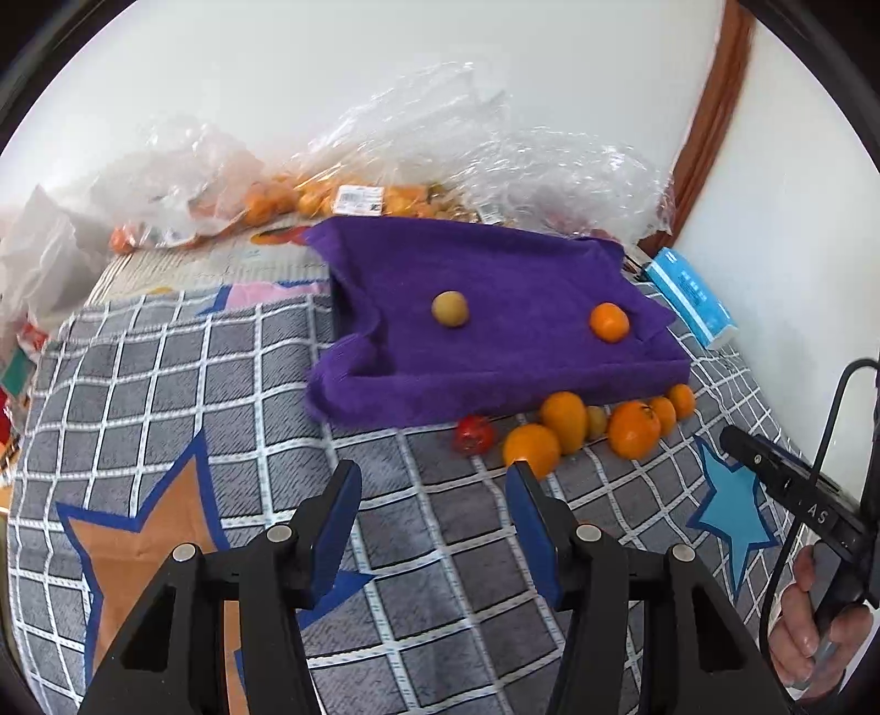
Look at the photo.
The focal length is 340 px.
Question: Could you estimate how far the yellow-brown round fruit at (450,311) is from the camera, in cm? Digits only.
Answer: 24.5

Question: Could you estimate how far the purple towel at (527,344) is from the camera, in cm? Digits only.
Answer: 26.9

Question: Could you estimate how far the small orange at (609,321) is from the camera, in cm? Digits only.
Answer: 28.5

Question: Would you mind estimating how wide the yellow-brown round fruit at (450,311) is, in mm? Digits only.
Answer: 28

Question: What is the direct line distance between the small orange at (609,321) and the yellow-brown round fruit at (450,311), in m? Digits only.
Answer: 0.159

